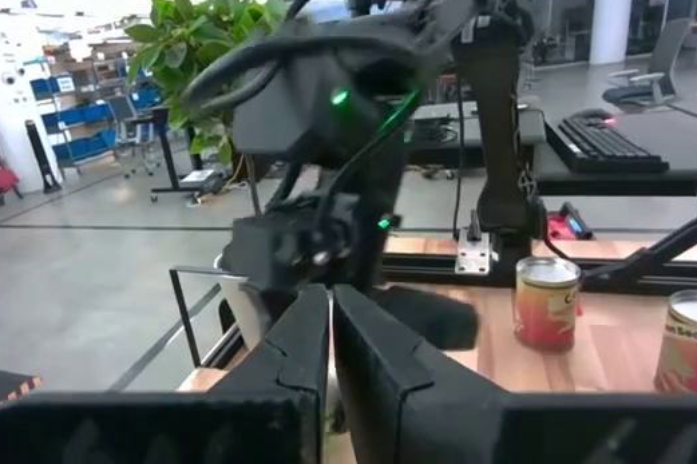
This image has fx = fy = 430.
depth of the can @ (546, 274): 50.6 cm.
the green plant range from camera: 42.0 cm.
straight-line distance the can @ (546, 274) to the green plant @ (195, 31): 47.2 cm.
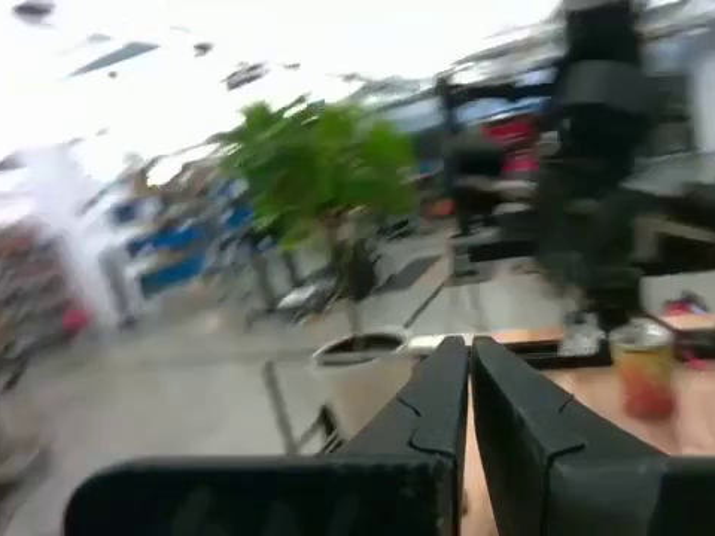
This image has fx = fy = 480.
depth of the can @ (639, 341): 56.7 cm.
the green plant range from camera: 51.2 cm.
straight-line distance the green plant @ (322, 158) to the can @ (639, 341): 41.9 cm.
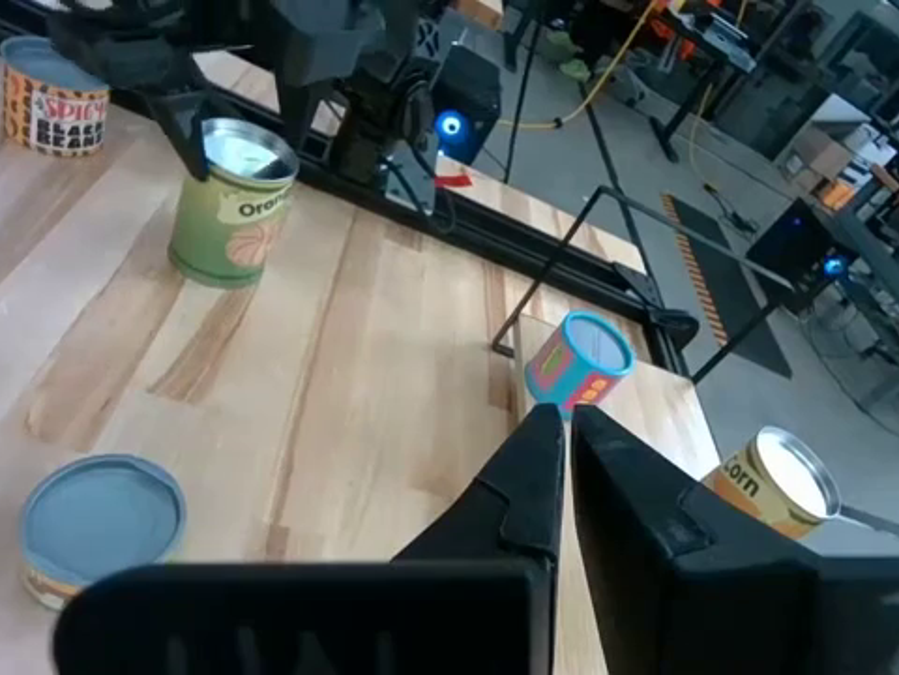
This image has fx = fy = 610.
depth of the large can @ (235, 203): 39.7 cm.
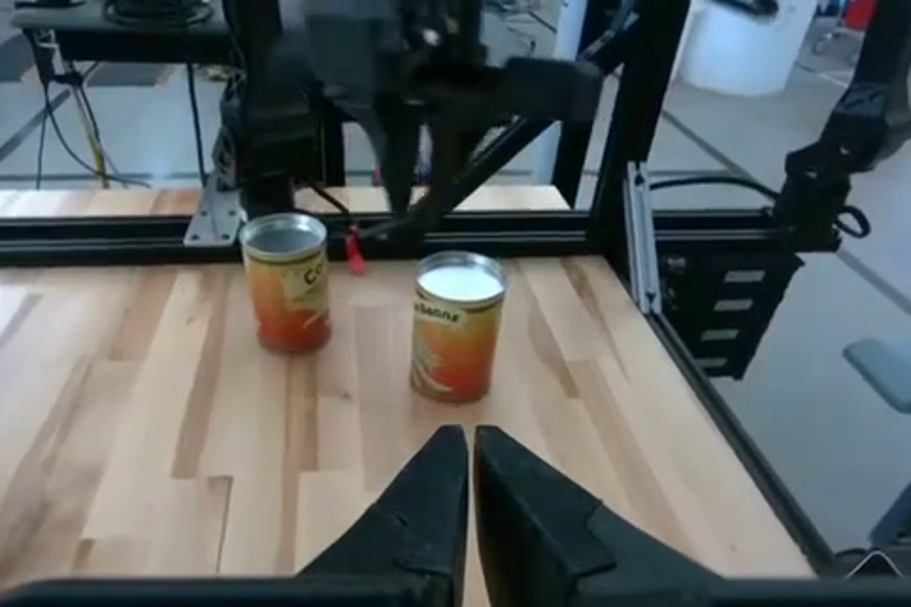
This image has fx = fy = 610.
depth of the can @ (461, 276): 44.6 cm.
